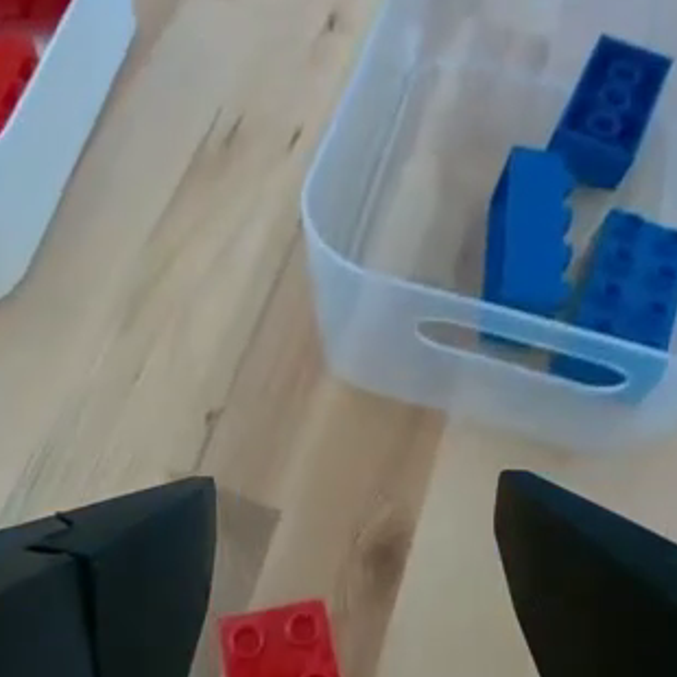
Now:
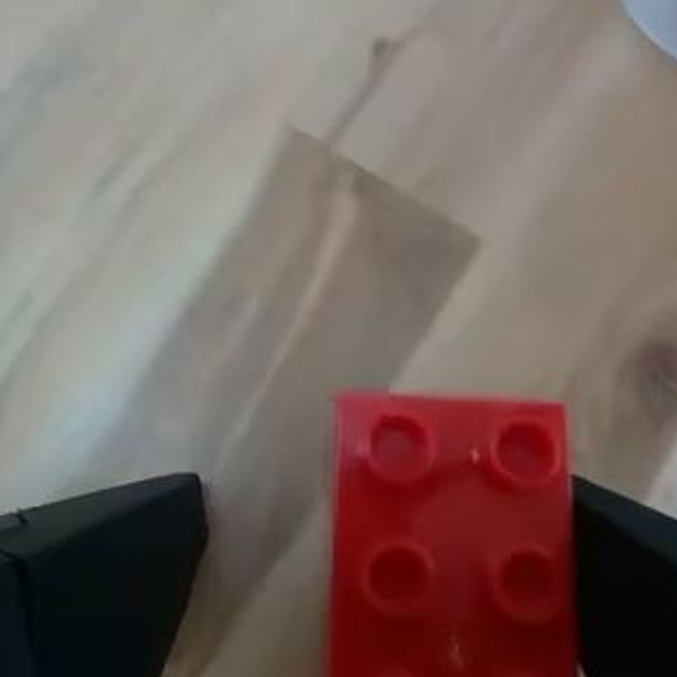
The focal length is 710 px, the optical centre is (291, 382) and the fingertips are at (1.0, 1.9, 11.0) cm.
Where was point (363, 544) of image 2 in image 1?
out of view
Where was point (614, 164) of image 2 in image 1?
[340, 454]
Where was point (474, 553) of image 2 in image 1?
out of view
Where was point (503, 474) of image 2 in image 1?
[294, 642]
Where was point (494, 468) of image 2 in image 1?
[289, 640]
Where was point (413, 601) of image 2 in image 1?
out of view
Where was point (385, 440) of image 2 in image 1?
[241, 639]
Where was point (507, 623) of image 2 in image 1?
out of view
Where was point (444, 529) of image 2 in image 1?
[273, 673]
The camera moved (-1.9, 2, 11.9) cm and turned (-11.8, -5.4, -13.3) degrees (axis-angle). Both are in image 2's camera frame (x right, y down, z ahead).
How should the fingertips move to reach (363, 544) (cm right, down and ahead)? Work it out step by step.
Same point in image 1: out of view, so can't triangulate
Estimated depth ≈ 9.3 cm
Right of the camera = (x - centre x) × depth / focal length = (363 - 291) × 9.3 / 710 = 0.9 cm
Down from the camera = (y - centre y) × depth / focal length = (544 - 382) × 9.3 / 710 = 2.1 cm
From the fingertips = (right, down, depth) - fingertips = (0.9, 2.1, 9.3) - (1.0, 1.9, 11.0) = (-0.1, 0.2, -1.7) cm
Between the fingers? yes
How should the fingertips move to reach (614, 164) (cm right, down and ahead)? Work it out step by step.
Same point in image 1: (340, 454)
Lens distortion: small
With the camera's turn undone = (340, 454) rotated by (11.8, 5.4, 13.3) degrees = (406, 326)
Disparity in x = 406 - 614 = -208 px
Pixels from centre = 406 - 291 = 115 px
Depth = (focal length × move right - pixels from centre × move ahead) / disparity = (710 × (-1.9) - 115 × 11.9) / (-208) = (-1349 - 1368.5) / (-208) = -2717.5 / (-208) = 13.1 cm
Right of the camera = (x - centre x) × depth / focal length = (614 - 291) × 13.1 / 710 = 6.0 cm
Down from the camera = (y - centre y) × depth / focal length = (164 - 382) × 13.1 / 710 = -4.0 cm
From the fingertips = (right, down, depth) - fingertips = (6.0, -4.0, 13.1) - (1.0, 1.9, 11.0) = (5.0, -5.9, 2.1) cm
Between the fingers? no
